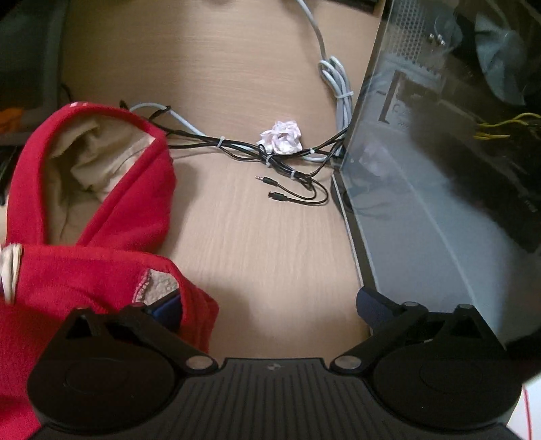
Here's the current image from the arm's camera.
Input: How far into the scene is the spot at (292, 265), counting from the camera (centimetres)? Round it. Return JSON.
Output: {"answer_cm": 22}
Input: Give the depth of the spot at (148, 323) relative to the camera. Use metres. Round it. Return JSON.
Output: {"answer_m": 0.07}
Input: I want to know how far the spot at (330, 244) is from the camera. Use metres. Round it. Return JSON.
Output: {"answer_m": 0.25}
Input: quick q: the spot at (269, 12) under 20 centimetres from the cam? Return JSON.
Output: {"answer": false}
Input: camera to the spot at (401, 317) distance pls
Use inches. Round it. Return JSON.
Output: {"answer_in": 3}
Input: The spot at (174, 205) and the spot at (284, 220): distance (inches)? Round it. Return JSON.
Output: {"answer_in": 4}
